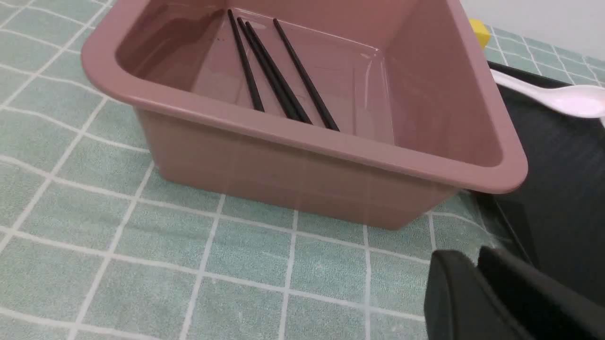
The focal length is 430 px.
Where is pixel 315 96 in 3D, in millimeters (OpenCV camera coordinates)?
(9, -68, 363)

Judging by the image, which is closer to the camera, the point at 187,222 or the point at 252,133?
the point at 252,133

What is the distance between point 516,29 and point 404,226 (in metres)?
0.453

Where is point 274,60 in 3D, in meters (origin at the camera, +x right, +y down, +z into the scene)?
(-0.028, -0.106, 0.391)

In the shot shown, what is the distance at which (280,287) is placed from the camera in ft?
0.788

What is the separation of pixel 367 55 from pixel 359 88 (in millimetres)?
63

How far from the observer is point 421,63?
1.189ft

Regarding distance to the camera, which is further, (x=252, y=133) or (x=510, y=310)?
(x=252, y=133)

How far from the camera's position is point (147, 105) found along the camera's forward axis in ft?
0.603

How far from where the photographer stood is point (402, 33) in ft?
1.382

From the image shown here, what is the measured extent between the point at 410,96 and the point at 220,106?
218 mm

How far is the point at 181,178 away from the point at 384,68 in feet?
0.849

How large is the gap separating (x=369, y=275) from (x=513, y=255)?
119 mm

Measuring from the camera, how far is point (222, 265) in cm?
23.9

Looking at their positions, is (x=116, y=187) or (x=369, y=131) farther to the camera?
(x=369, y=131)

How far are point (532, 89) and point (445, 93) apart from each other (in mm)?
206

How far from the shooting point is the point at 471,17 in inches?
23.42

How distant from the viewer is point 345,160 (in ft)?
0.704

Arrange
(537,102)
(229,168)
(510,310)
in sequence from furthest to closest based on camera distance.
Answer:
(537,102)
(229,168)
(510,310)

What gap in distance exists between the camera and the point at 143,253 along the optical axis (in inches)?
9.10

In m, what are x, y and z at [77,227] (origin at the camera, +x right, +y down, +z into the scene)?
(-0.122, 0.028, 0.231)

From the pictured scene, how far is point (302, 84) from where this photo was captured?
1.234ft

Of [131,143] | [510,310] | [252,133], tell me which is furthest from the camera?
[131,143]
